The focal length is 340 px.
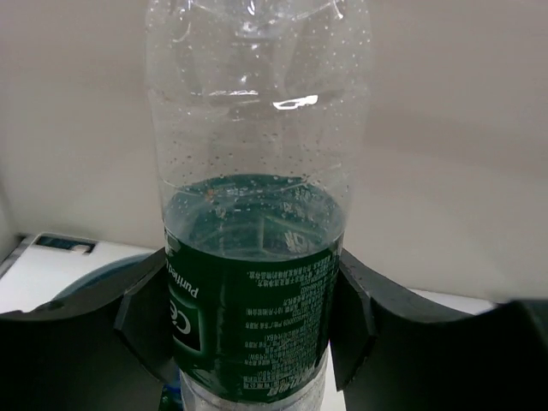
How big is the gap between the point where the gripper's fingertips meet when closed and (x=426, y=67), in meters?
0.443

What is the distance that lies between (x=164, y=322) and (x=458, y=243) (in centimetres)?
67.7

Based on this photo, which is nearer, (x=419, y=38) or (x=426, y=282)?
(x=419, y=38)

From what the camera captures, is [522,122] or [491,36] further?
[522,122]

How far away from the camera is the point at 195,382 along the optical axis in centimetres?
10.4

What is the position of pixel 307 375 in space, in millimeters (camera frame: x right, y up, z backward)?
(13, -54, -109)

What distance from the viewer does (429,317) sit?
0.064 metres

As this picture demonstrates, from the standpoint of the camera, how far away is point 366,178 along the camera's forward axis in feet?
1.887

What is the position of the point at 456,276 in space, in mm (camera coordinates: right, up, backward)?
(399, -142, -703)

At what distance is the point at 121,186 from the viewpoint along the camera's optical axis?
612mm

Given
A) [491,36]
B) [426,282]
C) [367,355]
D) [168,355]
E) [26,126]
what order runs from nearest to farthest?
[367,355] → [168,355] → [491,36] → [26,126] → [426,282]

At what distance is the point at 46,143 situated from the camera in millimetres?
562

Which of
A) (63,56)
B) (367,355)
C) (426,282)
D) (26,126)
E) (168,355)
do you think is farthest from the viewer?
(426,282)

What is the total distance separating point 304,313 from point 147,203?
0.587 meters

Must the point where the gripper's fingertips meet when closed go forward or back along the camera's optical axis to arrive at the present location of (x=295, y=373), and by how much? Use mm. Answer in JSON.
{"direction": "back", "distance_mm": 46}

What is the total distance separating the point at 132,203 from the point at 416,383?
25.19 inches

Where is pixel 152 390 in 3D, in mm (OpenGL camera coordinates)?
(-34, -54, -99)

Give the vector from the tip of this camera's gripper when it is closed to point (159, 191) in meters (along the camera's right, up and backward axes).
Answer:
(-0.193, 0.049, -0.468)

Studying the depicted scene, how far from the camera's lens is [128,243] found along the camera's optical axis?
2.239ft

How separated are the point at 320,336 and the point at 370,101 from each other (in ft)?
1.495

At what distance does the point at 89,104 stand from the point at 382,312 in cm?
57.7

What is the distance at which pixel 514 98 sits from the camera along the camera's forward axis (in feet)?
1.585

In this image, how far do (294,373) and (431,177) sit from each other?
0.549m

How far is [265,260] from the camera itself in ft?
0.280

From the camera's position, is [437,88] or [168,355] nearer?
[168,355]

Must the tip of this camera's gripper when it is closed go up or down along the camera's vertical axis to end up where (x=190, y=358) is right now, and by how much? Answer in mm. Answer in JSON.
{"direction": "down", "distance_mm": 29}

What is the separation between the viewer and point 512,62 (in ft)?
1.496
